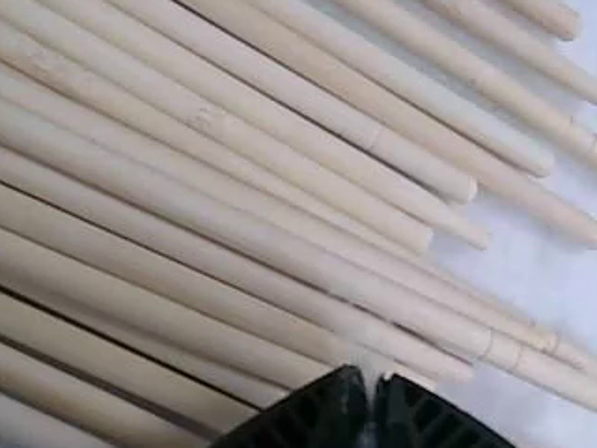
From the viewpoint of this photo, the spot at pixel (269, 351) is 14.8 cm away.
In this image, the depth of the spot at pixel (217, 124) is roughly 15.5 cm.
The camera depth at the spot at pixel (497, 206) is 17.0 cm.
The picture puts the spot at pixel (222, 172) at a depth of 15.4 cm.
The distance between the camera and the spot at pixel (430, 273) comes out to 15.8 cm.
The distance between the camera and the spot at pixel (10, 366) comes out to 14.0 cm.
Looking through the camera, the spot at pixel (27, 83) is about 15.0 cm away.
